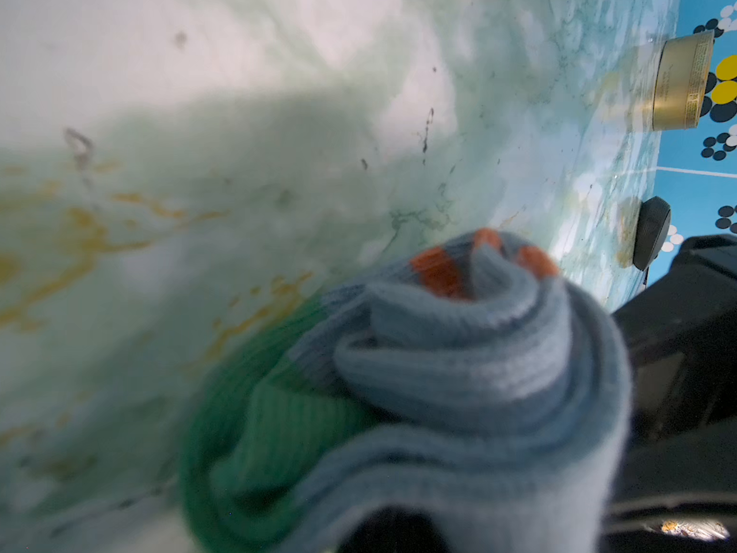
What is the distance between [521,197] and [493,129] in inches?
1.55

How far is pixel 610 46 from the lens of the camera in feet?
0.638

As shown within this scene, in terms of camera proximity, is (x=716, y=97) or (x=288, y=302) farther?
(x=716, y=97)

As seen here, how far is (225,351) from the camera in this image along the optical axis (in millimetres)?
63

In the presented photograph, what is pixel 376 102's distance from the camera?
75mm

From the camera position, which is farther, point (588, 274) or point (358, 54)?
point (588, 274)

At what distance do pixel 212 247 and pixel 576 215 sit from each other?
0.220 metres

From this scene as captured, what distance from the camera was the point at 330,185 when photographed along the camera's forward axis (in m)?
0.072

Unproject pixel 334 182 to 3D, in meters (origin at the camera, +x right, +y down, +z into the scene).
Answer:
(-0.007, -0.020, 0.072)

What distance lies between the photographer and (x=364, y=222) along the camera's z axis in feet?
0.263

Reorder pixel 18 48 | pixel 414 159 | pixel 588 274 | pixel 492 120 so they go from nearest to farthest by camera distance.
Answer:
1. pixel 18 48
2. pixel 414 159
3. pixel 492 120
4. pixel 588 274

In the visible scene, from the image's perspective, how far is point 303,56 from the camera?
62mm

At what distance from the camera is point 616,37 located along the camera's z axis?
0.660ft

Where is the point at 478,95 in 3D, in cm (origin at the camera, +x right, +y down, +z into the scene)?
(3.7, -5.7, 10.3)

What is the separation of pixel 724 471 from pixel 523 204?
108mm

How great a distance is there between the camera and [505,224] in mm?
133

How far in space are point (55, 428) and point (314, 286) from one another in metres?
0.044

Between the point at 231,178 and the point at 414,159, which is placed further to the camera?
the point at 414,159

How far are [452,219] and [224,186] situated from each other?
0.073m

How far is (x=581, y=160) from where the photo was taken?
18.9 cm

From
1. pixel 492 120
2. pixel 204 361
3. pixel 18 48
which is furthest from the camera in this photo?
pixel 492 120

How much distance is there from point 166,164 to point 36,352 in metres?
0.029

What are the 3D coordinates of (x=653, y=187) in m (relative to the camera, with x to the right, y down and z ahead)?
(0.436, -0.127, 0.454)
